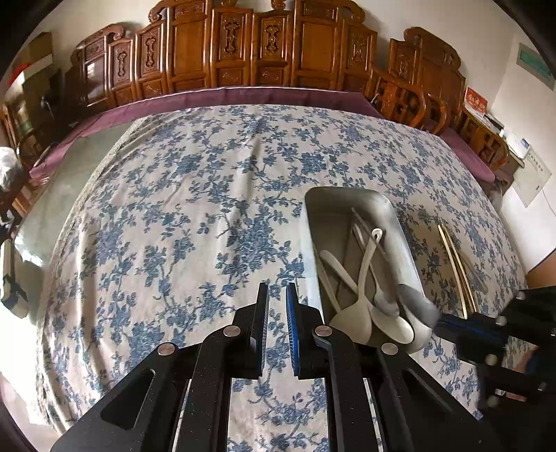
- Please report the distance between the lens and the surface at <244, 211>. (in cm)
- 29.8 centimeters.
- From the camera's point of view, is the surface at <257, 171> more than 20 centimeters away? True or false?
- True.
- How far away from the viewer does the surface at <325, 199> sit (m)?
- 0.272 meters.
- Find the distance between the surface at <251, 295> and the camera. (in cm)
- 23.3 centimeters.
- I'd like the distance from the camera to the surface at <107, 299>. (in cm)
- 20.5 centimeters.
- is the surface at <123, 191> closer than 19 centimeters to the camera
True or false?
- False.
